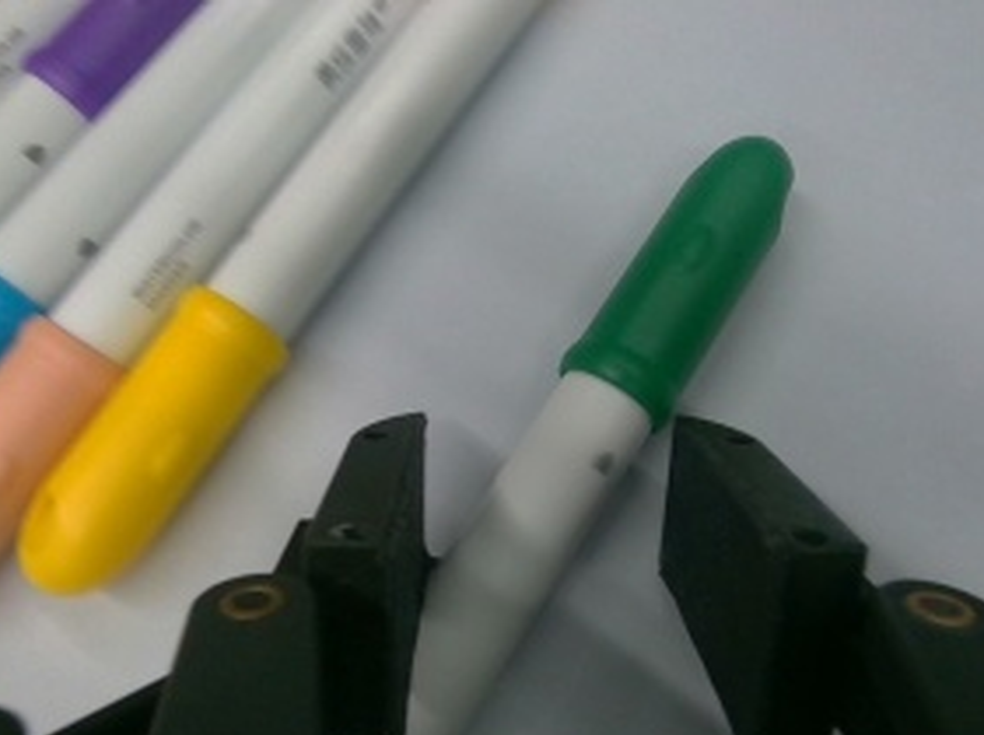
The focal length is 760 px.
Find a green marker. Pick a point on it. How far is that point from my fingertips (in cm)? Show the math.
Where the fingertips would meet: pixel (532, 465), depth ~ 11.2 cm
Green marker: pixel (635, 358), depth ~ 10.6 cm
Forward = object depth - fingertip depth = 10.6 - 11.2 = -0.6 cm
Right of the fingertips ~ 1.4 cm
Down from the fingertips ~ -1.5 cm
Total distance = sqrt(forward**2 + right**2 + down**2) = sqrt((-0.6)**2 + 1.4**2 + (-1.5)**2) = 2.1 cm
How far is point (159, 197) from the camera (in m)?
0.119
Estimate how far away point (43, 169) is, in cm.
12.6
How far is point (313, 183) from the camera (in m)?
0.118
